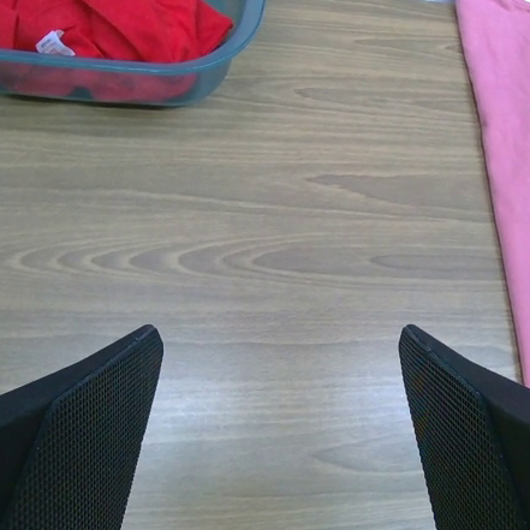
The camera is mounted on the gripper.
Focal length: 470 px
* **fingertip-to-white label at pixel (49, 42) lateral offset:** left: 0.19m
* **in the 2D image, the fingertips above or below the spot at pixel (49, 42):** below
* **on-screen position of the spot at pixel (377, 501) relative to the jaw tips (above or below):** below
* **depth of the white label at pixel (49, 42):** 0.37m
